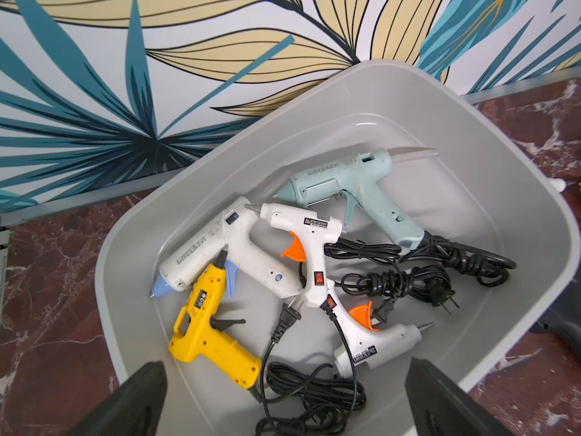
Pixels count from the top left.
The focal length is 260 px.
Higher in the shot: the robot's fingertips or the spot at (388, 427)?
The robot's fingertips are higher in the shot.
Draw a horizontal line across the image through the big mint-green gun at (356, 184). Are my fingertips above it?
No.
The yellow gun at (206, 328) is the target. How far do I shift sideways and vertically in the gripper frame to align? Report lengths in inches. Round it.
You'd move 4 in left and 6 in down.
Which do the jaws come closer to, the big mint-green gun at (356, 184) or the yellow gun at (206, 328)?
closer: the yellow gun
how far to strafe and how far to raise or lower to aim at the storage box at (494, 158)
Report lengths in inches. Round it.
You'd go 10 in right and 1 in up.
